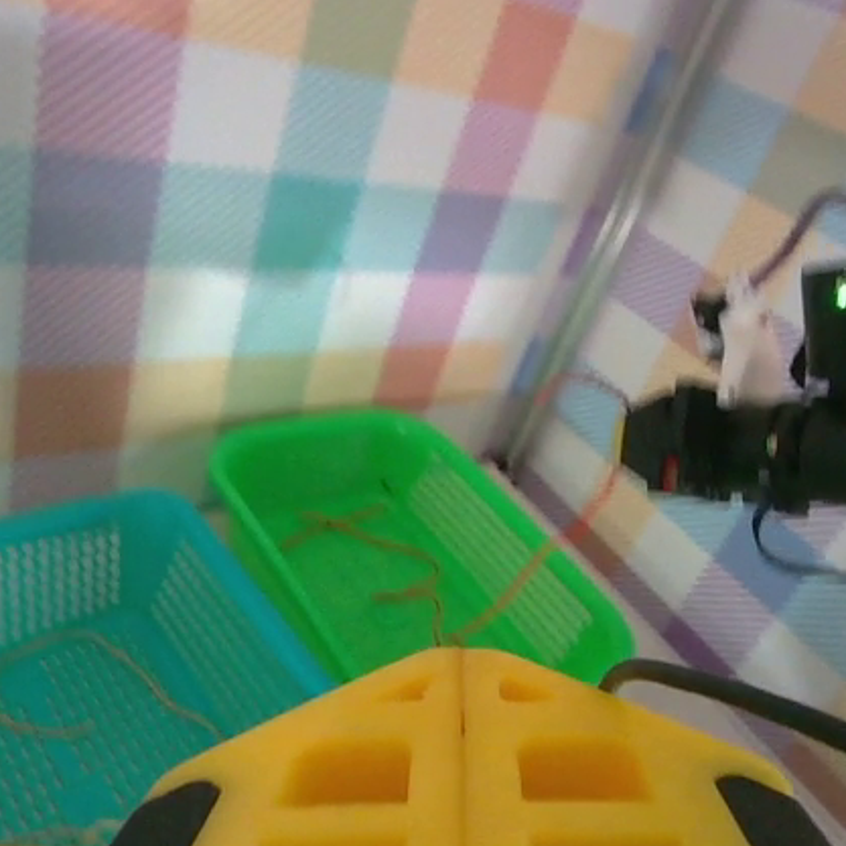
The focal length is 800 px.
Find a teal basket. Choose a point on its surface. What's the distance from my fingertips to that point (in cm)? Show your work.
Where the fingertips would meet: pixel (463, 693), depth ≈ 9.3 cm
Teal basket: pixel (19, 601), depth ≈ 57.5 cm
Ahead = object depth - fingertip depth = 57.5 - 9.3 = 48.2 cm
Right of the fingertips ≈ -31.9 cm
Down from the fingertips ≈ 11.7 cm
Total distance = √(ahead² + right² + down²) = √(48.2² + (-31.9)² + 11.7²) = 59.0 cm
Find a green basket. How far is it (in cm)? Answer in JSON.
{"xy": [380, 465], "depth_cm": 86.5}
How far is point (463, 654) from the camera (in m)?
0.09
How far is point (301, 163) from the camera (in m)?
0.64
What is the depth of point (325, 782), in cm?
7.3
